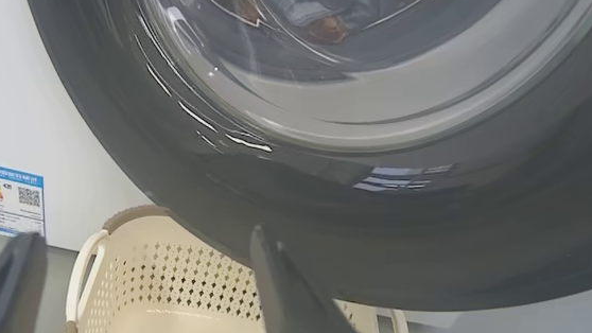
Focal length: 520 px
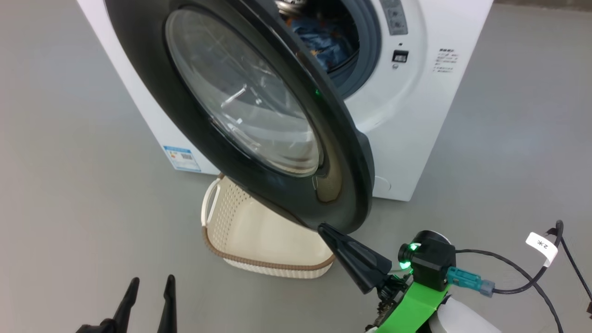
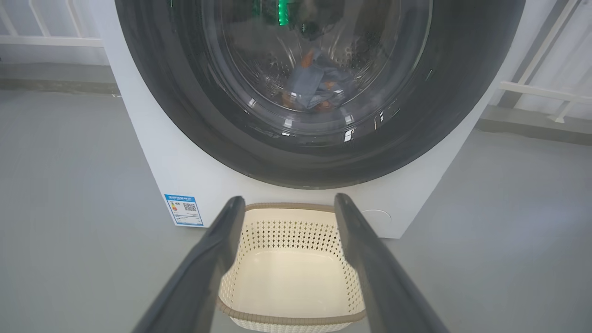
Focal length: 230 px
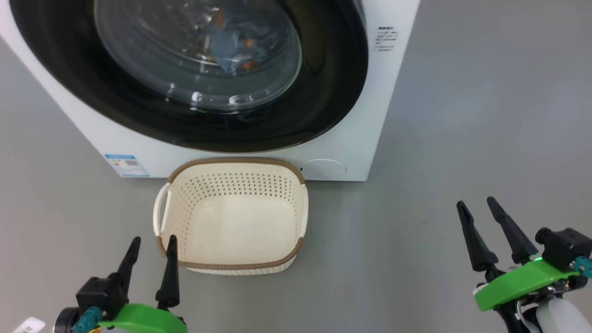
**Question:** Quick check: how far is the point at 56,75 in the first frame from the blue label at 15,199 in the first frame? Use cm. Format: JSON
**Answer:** {"answer_cm": 17.9}

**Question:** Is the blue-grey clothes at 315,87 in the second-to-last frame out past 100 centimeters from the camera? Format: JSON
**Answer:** {"answer": false}

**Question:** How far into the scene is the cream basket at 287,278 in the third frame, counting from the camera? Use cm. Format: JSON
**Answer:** {"answer_cm": 48.6}

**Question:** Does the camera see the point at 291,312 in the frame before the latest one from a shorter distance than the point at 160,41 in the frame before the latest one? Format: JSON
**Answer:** {"answer": false}

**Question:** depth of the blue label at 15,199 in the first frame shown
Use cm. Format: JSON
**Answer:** {"answer_cm": 52.4}

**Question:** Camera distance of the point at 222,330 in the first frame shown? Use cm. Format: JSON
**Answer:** {"answer_cm": 58.7}

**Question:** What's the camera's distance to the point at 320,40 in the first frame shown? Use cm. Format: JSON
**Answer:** {"answer_cm": 48.1}

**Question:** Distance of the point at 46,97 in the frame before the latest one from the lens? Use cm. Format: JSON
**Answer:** {"answer_cm": 92.0}

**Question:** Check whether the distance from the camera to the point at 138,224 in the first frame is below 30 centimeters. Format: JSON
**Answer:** {"answer": false}

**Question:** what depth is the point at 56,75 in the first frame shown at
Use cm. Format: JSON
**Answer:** {"answer_cm": 43.3}

